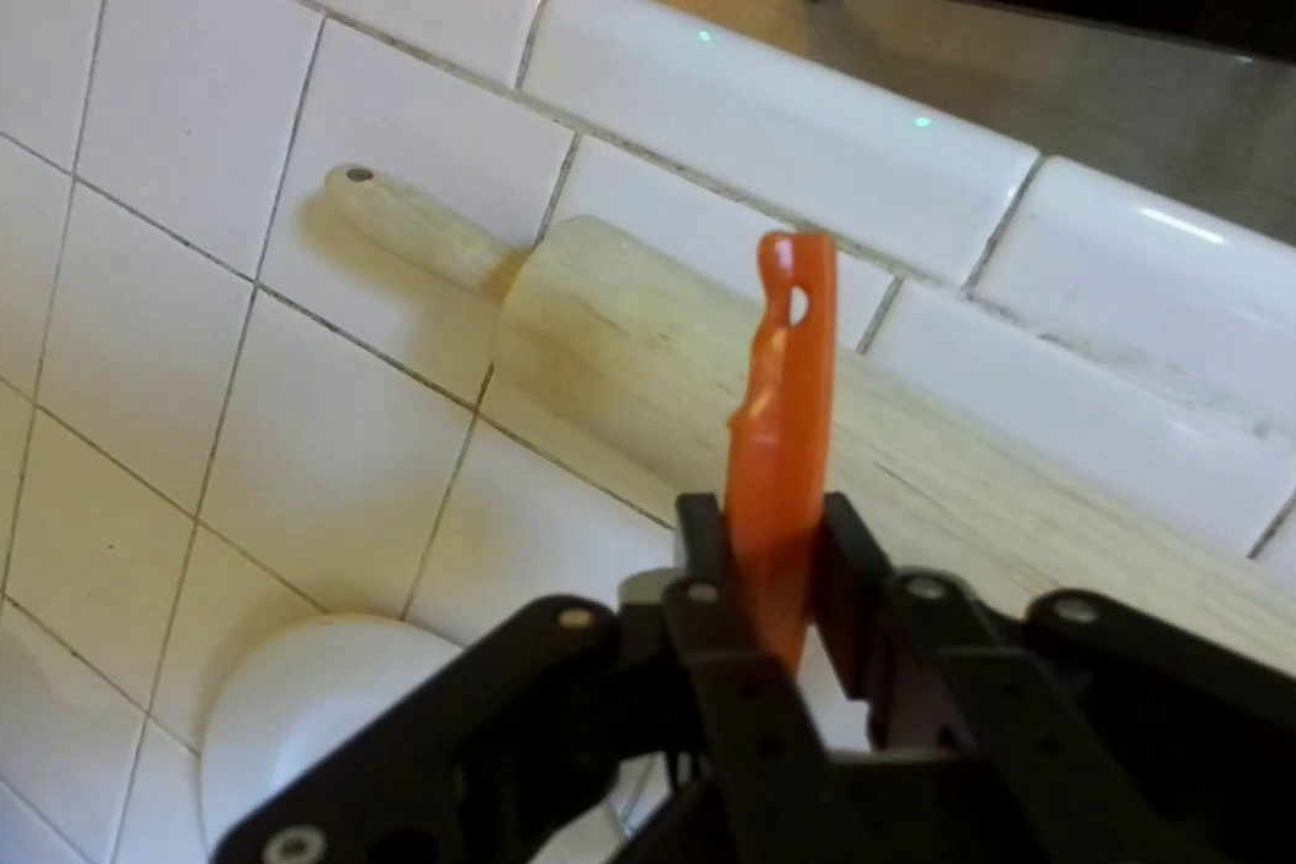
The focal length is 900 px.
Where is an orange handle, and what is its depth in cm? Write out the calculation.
Location: (780, 425)
Edges: (730, 446), (826, 455)
Size in pixels = sqrt((826 - 730)^2 + (455 - 446)^2) = 96 px
Real size ≈ 1.7 cm
Depth = focal length * real size / size in pixels = 900 * 1.7 / 96 = 15.9 cm
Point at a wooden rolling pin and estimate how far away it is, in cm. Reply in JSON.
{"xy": [624, 344], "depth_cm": 23.2}
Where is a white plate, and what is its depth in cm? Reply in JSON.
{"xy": [346, 661], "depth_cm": 34.5}
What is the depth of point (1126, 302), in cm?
23.4
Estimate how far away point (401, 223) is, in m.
0.28
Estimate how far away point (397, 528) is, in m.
0.35
